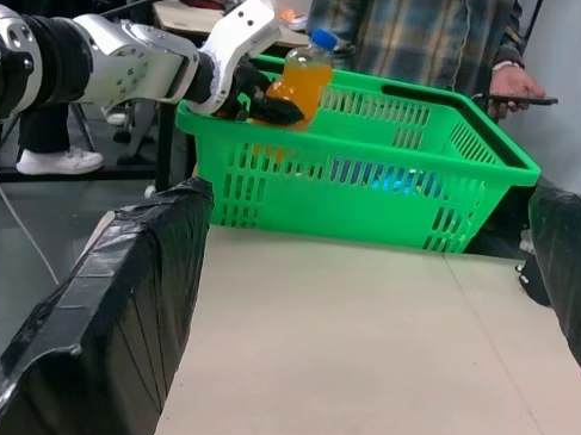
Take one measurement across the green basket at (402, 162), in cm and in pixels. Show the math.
Actual size ≈ 39.6 cm
Edges: (196, 137), (535, 179)
Size in the image = √((535 - 196)² + (179 - 137)²) = 342 px
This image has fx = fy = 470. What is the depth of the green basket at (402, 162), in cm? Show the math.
Depth = focal length · actual size / size in the image = 470 · 39.6 / 342 = 54.4 cm
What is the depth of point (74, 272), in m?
0.06
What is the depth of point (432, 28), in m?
0.90
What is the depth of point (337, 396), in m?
0.35
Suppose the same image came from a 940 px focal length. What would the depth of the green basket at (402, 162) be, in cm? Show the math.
Depth = focal length · actual size / size in the image = 940 · 39.6 / 342 = 108.8 cm
